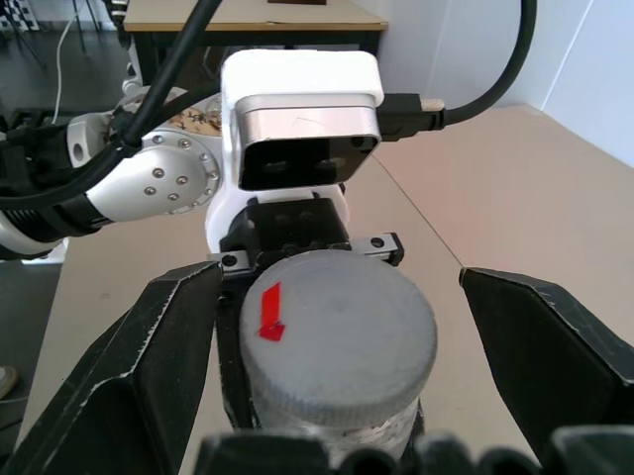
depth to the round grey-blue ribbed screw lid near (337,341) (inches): 3.5
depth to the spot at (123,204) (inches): 8.1
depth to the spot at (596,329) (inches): 2.6
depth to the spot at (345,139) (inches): 4.3
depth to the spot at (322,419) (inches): 3.1
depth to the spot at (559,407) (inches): 2.7
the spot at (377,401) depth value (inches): 3.2
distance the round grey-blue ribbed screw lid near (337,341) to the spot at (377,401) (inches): 0.6
